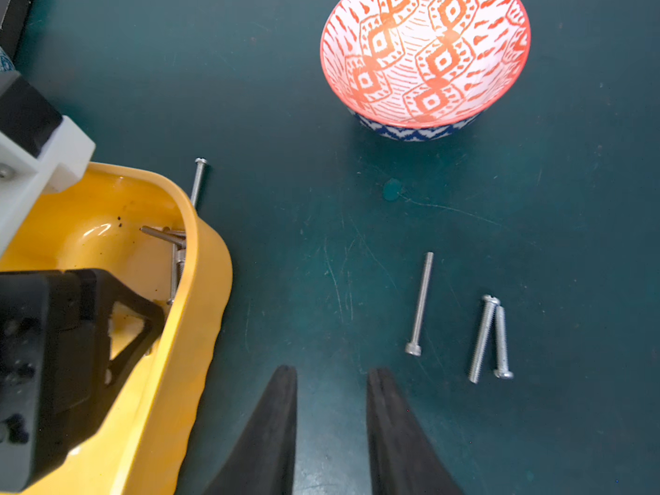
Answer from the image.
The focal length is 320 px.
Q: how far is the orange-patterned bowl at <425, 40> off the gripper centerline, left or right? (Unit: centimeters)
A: 7.5 cm to the right.
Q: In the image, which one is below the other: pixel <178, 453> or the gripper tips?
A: Pixel <178, 453> appears below the gripper tips in the image.
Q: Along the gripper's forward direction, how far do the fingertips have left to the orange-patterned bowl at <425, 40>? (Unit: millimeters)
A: Approximately 199 mm.
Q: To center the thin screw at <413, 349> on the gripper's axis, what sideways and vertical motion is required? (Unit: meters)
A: You'd move 0.051 m to the right and 0.058 m down.
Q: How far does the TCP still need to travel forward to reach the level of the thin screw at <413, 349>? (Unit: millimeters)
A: 64 mm in the pointing direction.
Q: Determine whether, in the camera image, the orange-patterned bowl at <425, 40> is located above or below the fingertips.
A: In the camera image, the orange-patterned bowl at <425, 40> is above the fingertips.
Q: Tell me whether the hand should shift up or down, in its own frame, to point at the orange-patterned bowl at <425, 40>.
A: Shift up.
